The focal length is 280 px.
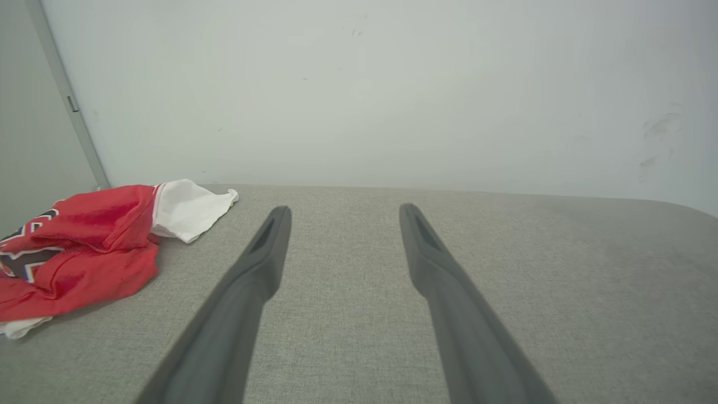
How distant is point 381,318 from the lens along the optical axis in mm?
242

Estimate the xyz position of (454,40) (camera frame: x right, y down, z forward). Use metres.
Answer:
(0.201, -0.314, 0.559)

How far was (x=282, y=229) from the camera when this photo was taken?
0.09m

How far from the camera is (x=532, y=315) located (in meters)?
0.25

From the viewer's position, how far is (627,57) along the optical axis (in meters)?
0.56

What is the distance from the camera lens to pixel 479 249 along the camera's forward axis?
1.081 ft

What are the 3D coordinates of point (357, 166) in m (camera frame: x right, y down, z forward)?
(0.000, -0.066, 0.690)

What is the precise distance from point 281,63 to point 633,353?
686 mm

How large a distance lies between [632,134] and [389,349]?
2.677ft

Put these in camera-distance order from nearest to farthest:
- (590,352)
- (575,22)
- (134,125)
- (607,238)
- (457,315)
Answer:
(457,315) < (590,352) < (607,238) < (575,22) < (134,125)

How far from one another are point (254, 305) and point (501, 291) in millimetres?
273

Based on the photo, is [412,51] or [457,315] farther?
[412,51]

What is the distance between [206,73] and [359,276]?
0.58 metres

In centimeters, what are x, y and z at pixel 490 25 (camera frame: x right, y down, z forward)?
(27.2, -34.0, 54.5)

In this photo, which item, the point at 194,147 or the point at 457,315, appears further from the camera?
the point at 194,147

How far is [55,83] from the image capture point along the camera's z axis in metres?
0.58

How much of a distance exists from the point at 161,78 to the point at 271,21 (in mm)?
288

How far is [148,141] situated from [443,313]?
2.733 feet

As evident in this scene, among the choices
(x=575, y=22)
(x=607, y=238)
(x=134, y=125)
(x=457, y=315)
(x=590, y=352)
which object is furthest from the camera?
(x=134, y=125)

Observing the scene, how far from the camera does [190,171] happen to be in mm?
710

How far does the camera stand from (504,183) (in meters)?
0.70

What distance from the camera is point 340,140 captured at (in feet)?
2.17

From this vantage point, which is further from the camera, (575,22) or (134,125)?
(134,125)
